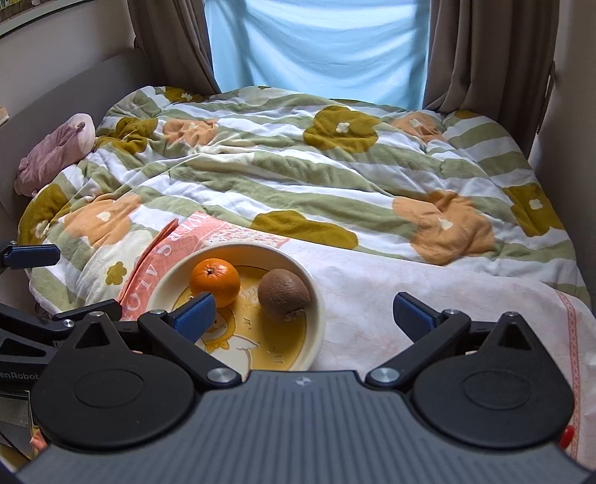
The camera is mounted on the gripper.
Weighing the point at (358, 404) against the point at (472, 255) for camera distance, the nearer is the point at (358, 404).
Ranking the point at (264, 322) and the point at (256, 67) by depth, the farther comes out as the point at (256, 67).
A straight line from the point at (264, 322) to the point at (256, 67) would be 1446 millimeters long.
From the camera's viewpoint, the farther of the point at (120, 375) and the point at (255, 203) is the point at (255, 203).
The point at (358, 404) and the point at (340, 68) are 1472 millimeters apart.
